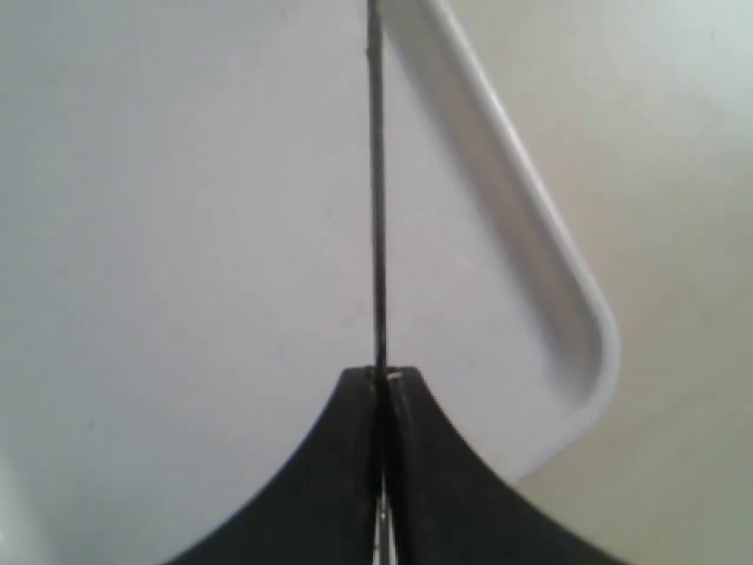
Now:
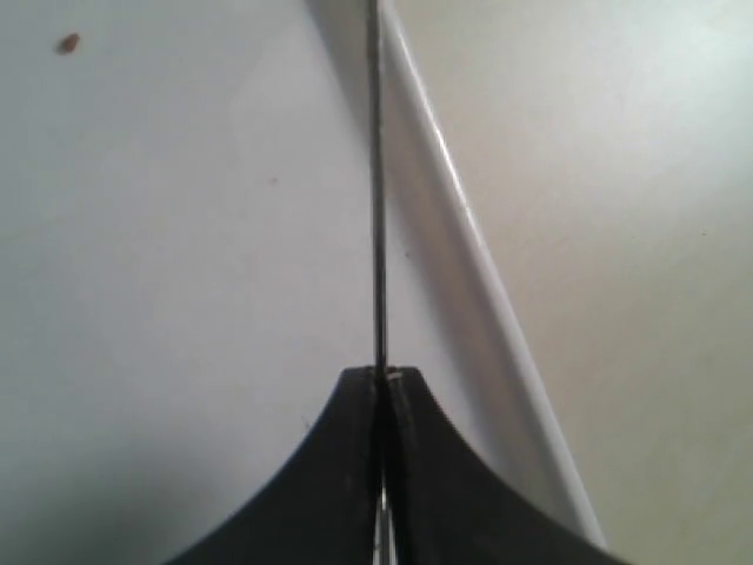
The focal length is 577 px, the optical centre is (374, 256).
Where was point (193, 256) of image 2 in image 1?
[215, 79]
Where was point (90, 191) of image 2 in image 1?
[133, 34]
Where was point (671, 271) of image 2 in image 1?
[668, 73]
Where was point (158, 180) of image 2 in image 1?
[181, 22]
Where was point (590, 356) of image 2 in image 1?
[584, 152]
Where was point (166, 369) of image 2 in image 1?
[204, 164]
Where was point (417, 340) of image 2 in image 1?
[411, 142]
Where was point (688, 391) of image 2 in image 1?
[697, 183]
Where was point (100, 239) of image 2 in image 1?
[144, 69]
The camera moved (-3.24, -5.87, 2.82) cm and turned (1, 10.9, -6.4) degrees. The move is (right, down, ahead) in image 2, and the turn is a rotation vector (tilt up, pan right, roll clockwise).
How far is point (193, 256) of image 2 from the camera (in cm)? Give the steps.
Match in image 1: (215, 79)
Lens distortion: small
With the camera's turn undone = (215, 79) rotated by (-1, -10.9, 6.4) degrees = (113, 54)
Shift in y = 54 - 256 = -202 px
Pixels from centre = 54 - 256 = -202 px
Depth = (focal length * move down - pixels from centre * move ahead) / shift = (577 * (-5.87) - (-202) * 2.82) / (-202) = (-3386.99 - (-569.64)) / (-202) = -2817.35 / (-202) = 13.9 cm
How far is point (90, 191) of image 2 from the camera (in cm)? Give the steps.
Match in image 1: (133, 34)
Lens distortion: small
With the camera's turn undone = (133, 34) rotated by (-1, -10.9, 6.4) degrees = (24, -11)
Shift in y = -11 - 191 = -202 px
Pixels from centre = -11 - 256 = -267 px
Depth = (focal length * move down - pixels from centre * move ahead) / shift = (577 * (-5.87) - (-267) * 2.82) / (-202) = (-3386.99 - (-752.94)) / (-202) = -2634.05 / (-202) = 13.0 cm
